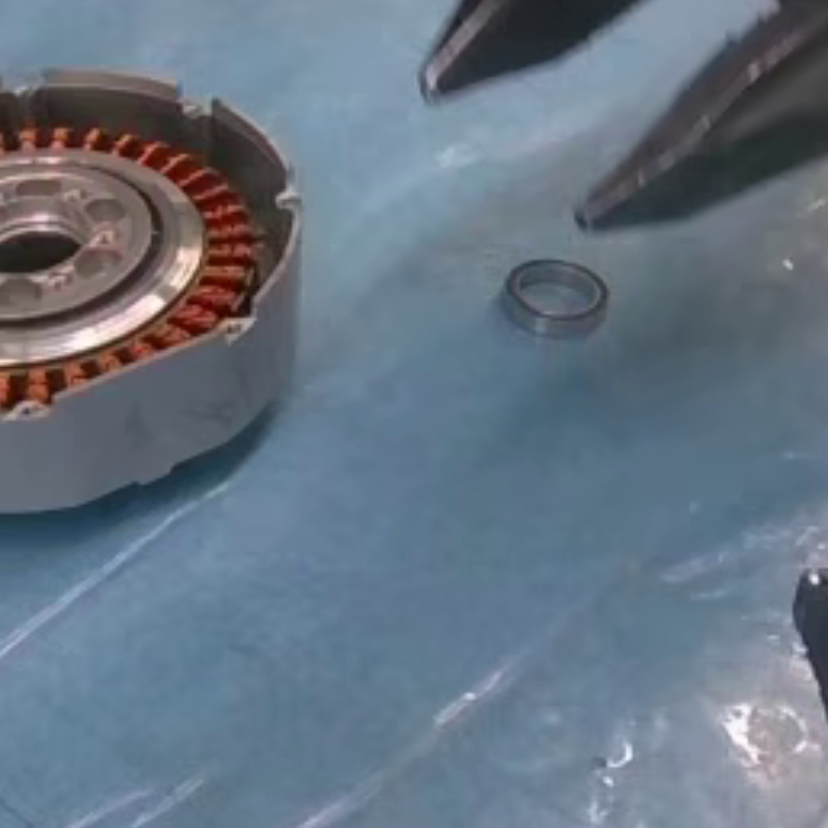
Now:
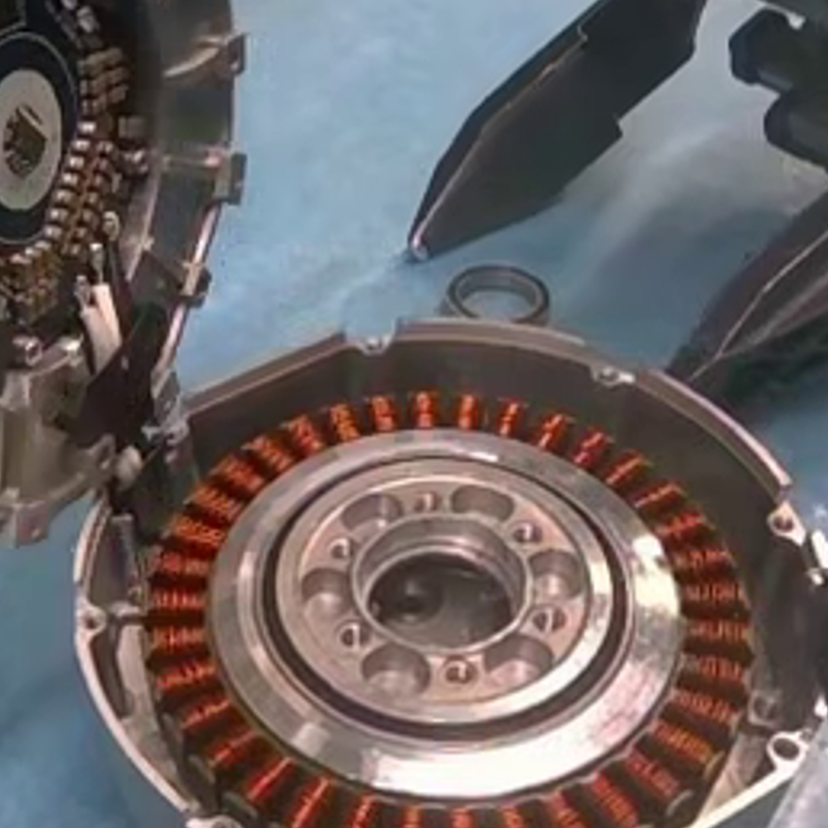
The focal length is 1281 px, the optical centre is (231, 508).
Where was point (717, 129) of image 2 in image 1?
hidden
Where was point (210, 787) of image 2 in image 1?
moved
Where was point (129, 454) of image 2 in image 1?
moved
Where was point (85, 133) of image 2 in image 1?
moved
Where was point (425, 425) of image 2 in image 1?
moved
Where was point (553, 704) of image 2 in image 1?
moved
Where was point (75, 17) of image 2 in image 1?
moved
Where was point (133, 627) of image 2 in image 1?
moved
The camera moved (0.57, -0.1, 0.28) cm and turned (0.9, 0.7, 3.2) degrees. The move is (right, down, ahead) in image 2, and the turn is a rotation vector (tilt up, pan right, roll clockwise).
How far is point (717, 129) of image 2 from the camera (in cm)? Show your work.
In image 1: hidden, so can't triangulate
Depth ≈ 26.2 cm
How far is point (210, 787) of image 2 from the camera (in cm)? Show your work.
In image 1: it moved, so can't triangulate
Depth ≈ 14.7 cm
